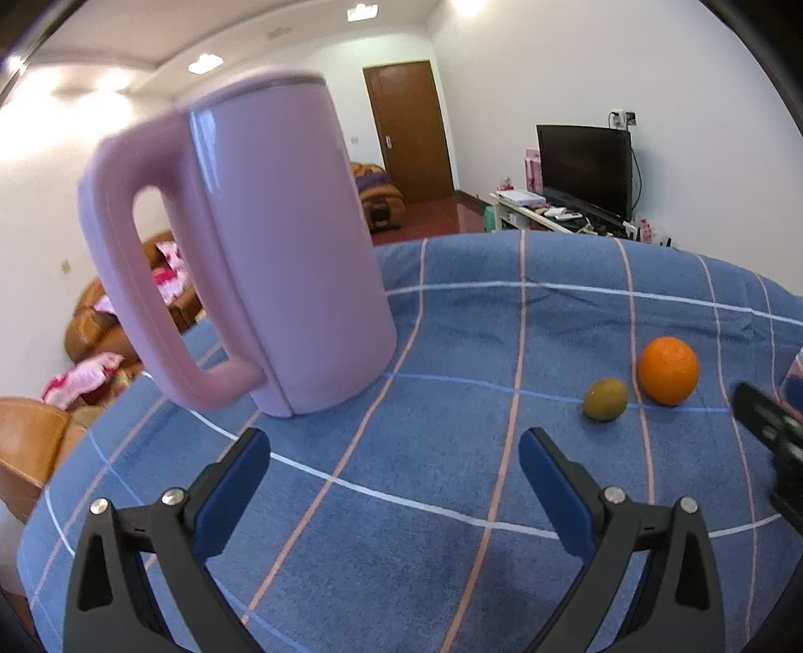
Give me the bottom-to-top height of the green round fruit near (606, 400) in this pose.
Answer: 2.0 cm
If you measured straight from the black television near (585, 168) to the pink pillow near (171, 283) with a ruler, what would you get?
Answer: 272.5 cm
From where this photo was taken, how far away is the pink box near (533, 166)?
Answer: 169.8 cm
